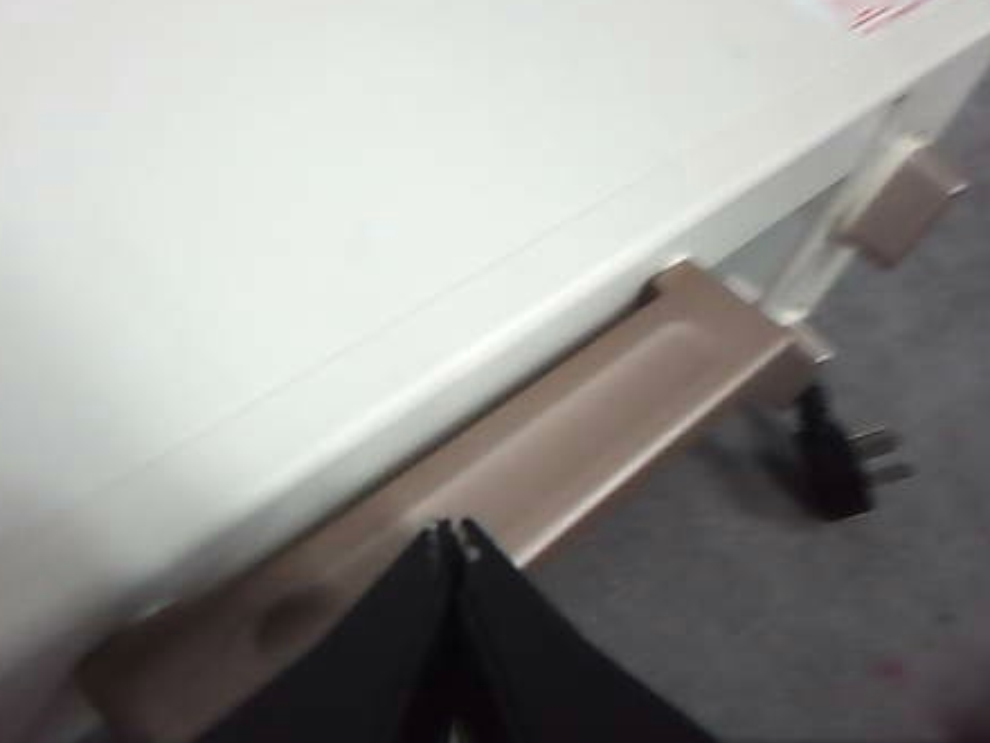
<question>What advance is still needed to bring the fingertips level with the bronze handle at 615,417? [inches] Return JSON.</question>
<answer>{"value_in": 2.4}</answer>
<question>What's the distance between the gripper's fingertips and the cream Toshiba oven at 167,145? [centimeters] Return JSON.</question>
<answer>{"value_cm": 10.1}</answer>
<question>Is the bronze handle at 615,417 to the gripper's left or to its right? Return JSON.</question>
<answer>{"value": "right"}</answer>
